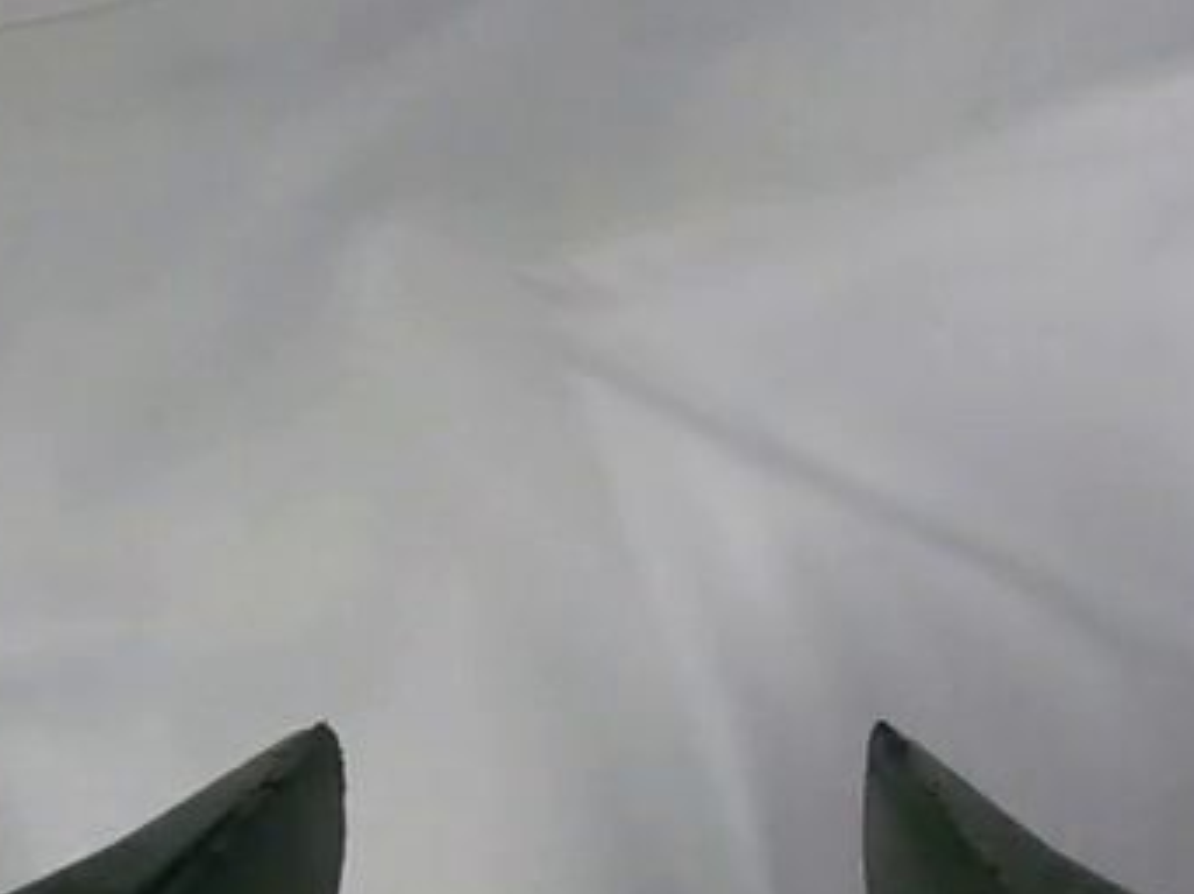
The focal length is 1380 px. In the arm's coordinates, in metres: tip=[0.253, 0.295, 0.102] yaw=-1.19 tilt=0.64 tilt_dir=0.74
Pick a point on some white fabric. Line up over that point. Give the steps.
White fabric: pixel (598, 288)
Spot straight below the gripper: (752, 558)
Offset right in the image: about -0.026 m
Offset up in the image: about 0.045 m
Image right, in the arm's axes = (cos(yaw), sin(yaw)) = (cos(-1.19), sin(-1.19)) = (0.372, -0.928)
Image up, in the arm's axes = (-sin(yaw), cos(yaw)) = (0.928, 0.372)
Move = offset right * image right + offset up * image up = -0.026 * (0.372, -0.928) + 0.045 * (0.928, 0.372) = (0.032, 0.041) m
New position = tip + move = (0.253, 0.295) + (0.032, 0.041) = (0.285, 0.336) m
Length of the move = sqrt(0.032^2 + 0.041^2) = 0.052 m
Lined up before moving (within 0.02 m)? 0.052 >= 0.02, so no
